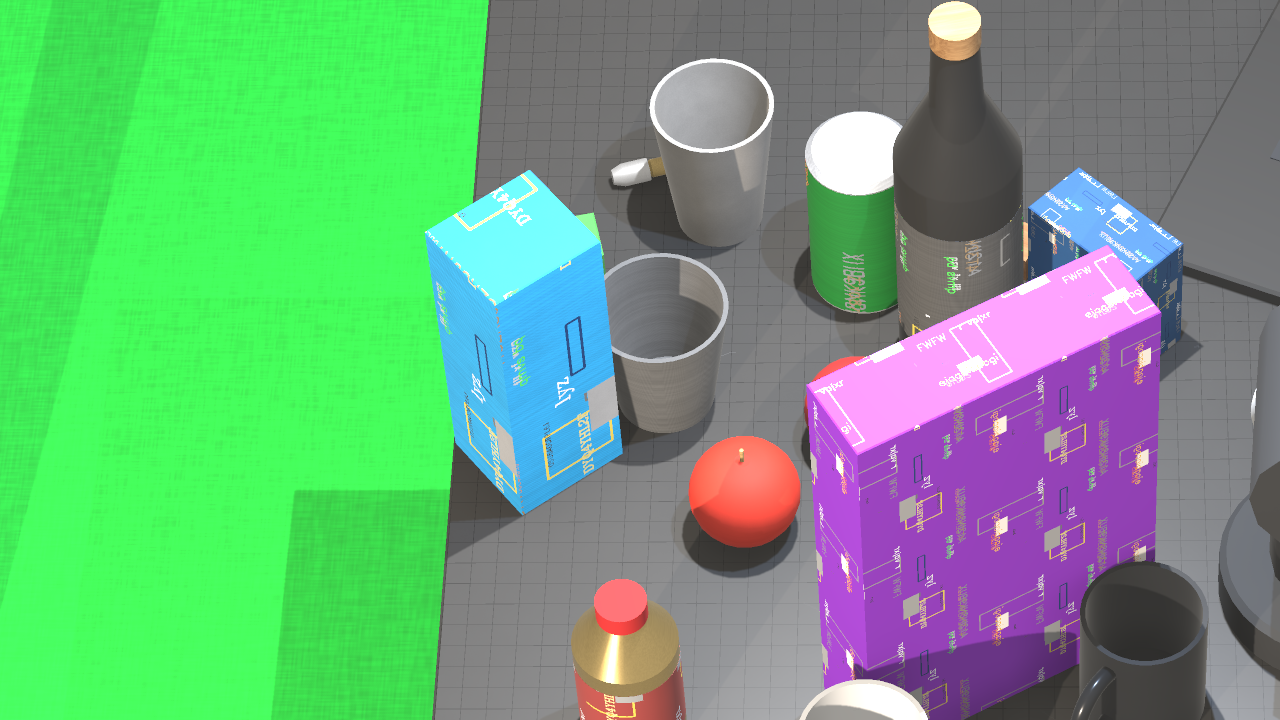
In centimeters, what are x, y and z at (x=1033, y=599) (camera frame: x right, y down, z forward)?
(22.4, 13.6, 298.7)

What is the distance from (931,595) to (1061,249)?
31.5 cm

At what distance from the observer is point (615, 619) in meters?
2.948

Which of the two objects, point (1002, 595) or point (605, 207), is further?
point (605, 207)

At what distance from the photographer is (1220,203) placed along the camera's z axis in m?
3.256

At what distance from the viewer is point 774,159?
3.316 metres

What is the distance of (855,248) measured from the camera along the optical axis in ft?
10.433

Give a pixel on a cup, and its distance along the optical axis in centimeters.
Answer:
[665,339], 320.8 centimeters

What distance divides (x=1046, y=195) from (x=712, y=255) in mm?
230

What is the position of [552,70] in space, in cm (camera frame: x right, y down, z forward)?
(-5.6, -18.6, 337.4)

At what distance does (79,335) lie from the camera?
14.001ft

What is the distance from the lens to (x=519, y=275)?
9.865 feet

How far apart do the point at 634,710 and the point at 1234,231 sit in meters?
0.529

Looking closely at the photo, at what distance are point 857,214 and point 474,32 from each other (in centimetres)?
133.4

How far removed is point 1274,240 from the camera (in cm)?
323.5

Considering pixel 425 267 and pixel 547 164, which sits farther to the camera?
pixel 425 267

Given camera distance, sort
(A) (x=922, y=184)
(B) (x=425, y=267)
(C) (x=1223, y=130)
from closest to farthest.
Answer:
(A) (x=922, y=184) → (C) (x=1223, y=130) → (B) (x=425, y=267)

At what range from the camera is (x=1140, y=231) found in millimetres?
3141
